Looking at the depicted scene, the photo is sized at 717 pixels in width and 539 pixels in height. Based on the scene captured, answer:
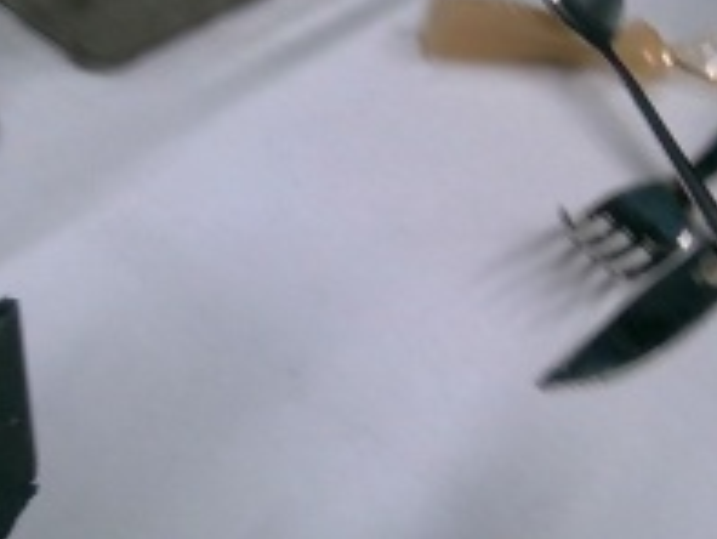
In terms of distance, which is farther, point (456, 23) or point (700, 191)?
point (456, 23)

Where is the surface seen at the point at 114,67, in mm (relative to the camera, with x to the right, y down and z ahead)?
(-67, -55, 215)

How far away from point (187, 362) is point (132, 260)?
0.03 meters

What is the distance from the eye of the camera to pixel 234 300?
175 mm

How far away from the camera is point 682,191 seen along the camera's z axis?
8.80 inches

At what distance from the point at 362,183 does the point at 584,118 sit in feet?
0.27

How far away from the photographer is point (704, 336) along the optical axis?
7.71 inches

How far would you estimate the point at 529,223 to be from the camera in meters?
0.21

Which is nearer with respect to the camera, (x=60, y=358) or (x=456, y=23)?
(x=60, y=358)

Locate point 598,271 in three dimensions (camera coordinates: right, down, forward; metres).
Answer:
(0.061, 0.000, 0.203)

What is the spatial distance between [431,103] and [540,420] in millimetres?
105

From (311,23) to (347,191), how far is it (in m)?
0.07

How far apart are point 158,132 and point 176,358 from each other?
0.07m

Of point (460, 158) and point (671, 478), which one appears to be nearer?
point (671, 478)

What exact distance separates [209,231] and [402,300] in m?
0.05

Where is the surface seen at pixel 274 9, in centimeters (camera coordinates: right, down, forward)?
(-2.7, -8.2, 24.9)

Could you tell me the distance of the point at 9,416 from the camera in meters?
0.08

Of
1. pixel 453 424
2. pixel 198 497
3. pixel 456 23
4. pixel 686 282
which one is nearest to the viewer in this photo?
pixel 198 497

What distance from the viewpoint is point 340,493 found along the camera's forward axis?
0.496 ft

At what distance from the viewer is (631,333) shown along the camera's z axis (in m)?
0.19

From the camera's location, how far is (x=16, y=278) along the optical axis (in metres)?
0.17

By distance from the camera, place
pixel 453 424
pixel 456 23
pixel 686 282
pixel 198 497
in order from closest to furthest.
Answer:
1. pixel 198 497
2. pixel 453 424
3. pixel 686 282
4. pixel 456 23

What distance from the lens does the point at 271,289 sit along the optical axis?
0.587 ft
